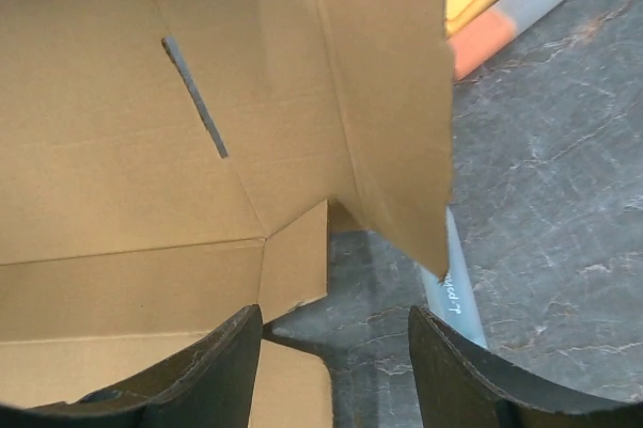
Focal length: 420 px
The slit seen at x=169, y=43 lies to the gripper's left.
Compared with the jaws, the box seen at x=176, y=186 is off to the left.
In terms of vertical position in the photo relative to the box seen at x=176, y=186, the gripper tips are further down.
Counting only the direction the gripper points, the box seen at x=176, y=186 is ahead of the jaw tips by 9.3 centimeters.
